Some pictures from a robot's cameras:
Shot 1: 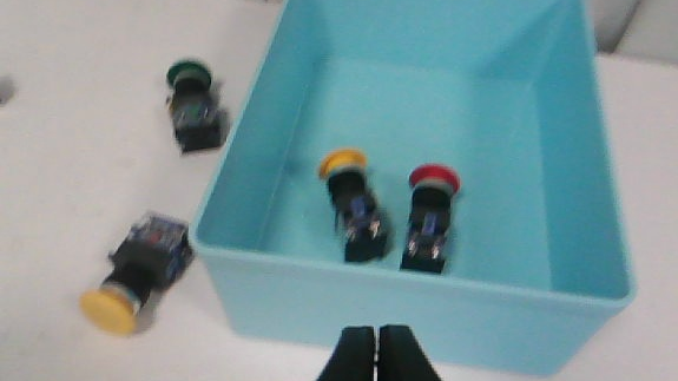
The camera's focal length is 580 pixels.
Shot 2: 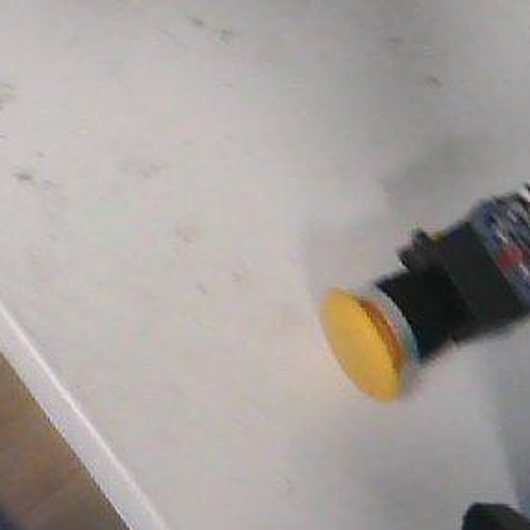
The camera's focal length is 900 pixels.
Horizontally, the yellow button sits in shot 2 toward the right.
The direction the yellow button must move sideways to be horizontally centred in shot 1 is right.
